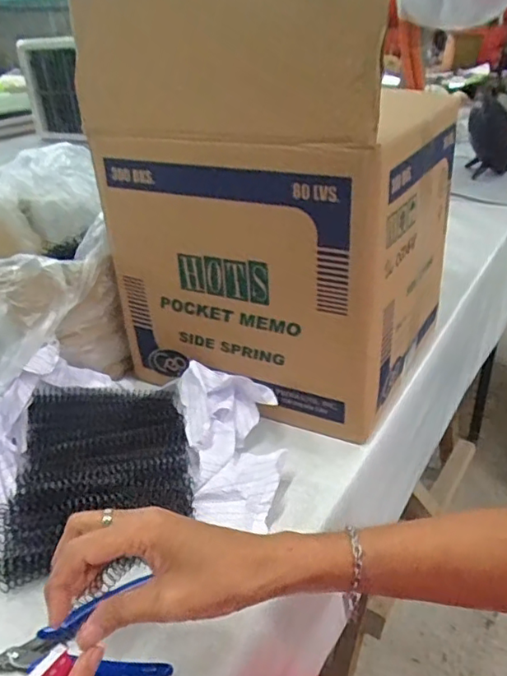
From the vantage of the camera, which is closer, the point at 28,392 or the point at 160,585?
the point at 160,585

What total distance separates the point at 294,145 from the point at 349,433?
0.281 metres

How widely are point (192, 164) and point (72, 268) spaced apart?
174 mm

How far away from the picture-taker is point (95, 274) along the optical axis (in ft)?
1.940

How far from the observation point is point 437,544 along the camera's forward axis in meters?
0.359

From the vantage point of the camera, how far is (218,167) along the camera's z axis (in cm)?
49.5

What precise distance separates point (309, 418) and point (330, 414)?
2.5 cm

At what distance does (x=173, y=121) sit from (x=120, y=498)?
0.340 m

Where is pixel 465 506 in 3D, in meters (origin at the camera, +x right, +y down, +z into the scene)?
(0.571, 0.453, 1.491)

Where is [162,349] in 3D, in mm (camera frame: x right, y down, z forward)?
(-102, 14, 636)

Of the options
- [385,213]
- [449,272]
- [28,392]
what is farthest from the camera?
[449,272]

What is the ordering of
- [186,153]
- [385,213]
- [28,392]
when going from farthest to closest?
[28,392]
[186,153]
[385,213]

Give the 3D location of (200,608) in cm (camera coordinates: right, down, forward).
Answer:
(-3.1, 16.0, 32.8)

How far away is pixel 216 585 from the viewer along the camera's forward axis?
1.091ft

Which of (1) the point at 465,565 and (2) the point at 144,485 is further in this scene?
(2) the point at 144,485

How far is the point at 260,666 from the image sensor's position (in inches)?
16.21

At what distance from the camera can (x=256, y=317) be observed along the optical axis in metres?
0.547

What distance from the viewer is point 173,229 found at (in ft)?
1.786

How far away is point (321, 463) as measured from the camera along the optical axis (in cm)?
54.4

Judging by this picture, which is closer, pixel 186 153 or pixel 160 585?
pixel 160 585

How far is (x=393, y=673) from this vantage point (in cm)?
109.6

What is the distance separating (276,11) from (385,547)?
15.24 inches

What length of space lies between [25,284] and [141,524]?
0.303 m
